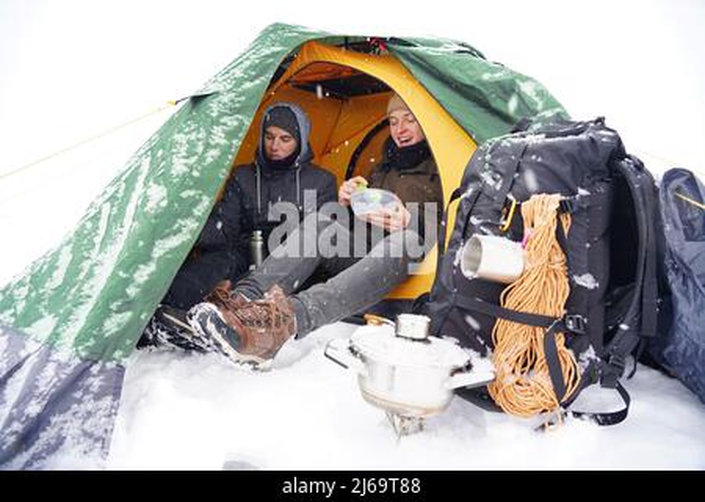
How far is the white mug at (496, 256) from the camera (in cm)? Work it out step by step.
Opposite edges: (459, 259), (525, 259)
Physical size ≈ 18.0 cm
Apparent size = 525 - 459 = 66 px
Focal length ≈ 480 px
Distance = focal length * physical size / apparent size = 480 * 18.0 / 66 = 130.9 cm
